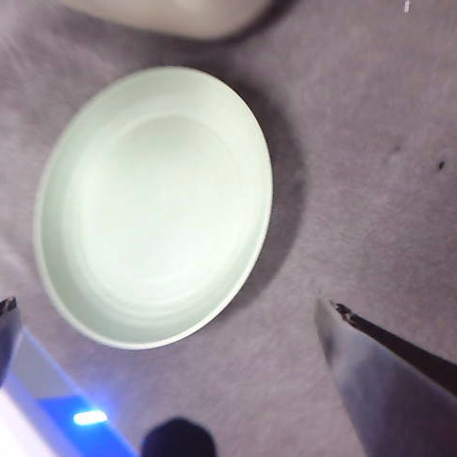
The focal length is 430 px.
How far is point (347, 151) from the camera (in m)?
0.256
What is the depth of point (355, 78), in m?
0.262
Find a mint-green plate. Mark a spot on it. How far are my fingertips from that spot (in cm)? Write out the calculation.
Where the fingertips would meet: pixel (170, 309), depth ≈ 13.4 cm
Mint-green plate: pixel (154, 199), depth ≈ 32.2 cm
Ahead = object depth - fingertip depth = 32.2 - 13.4 = 18.8 cm
Right of the fingertips ≈ -1.2 cm
Down from the fingertips ≈ -4.7 cm
Distance = √(ahead² + right² + down²) = √(18.8² + (-1.2)² + (-4.7)²) = 19.4 cm
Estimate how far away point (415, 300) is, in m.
0.225
